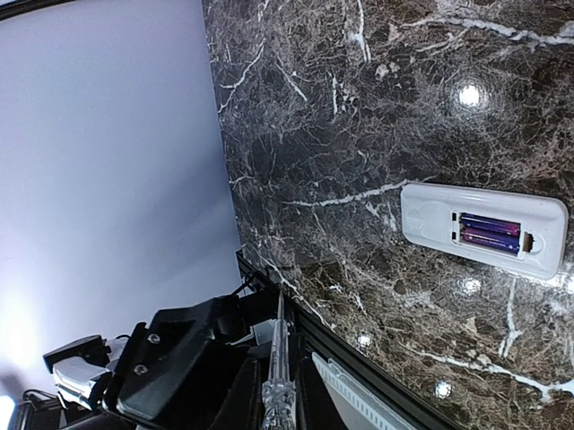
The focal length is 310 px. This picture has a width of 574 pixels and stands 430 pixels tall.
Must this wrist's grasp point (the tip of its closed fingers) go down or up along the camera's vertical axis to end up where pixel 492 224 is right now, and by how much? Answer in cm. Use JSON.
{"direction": "up", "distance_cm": 4.7}

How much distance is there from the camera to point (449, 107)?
0.607 feet

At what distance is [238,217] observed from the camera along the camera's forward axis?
0.705 metres

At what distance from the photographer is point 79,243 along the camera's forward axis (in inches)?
23.76

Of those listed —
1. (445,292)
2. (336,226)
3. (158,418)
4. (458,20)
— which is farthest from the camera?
(336,226)

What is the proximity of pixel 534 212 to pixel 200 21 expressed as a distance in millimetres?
772

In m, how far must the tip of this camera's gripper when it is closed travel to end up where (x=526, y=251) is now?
0.156

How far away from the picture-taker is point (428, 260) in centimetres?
24.0

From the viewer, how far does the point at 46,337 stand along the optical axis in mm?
585

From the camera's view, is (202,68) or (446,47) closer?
(446,47)

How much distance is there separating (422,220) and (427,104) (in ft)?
0.289

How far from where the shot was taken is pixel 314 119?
339mm

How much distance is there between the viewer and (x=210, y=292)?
766 mm

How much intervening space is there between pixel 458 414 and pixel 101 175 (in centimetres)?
74.7

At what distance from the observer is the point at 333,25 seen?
0.262m

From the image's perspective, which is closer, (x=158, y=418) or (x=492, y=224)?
(x=158, y=418)

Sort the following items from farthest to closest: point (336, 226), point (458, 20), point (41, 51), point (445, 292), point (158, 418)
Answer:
point (41, 51) → point (336, 226) → point (445, 292) → point (458, 20) → point (158, 418)

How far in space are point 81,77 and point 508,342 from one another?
827 millimetres

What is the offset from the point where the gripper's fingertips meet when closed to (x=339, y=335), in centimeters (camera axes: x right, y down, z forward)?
(8.6, 11.9, 31.7)

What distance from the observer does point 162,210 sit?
2.235 ft

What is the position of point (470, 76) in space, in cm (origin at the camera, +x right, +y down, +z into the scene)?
(12.7, -9.2, 16.2)

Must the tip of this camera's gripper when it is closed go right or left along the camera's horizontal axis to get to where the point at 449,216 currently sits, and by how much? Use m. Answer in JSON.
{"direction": "right", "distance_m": 0.117}

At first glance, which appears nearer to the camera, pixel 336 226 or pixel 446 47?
pixel 446 47

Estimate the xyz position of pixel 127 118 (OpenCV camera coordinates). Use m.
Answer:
(-0.339, -0.218, 0.611)

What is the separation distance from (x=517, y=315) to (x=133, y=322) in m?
0.773

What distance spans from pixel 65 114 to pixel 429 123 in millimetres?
695

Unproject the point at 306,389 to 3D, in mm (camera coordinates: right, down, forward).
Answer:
(7, 46, 72)
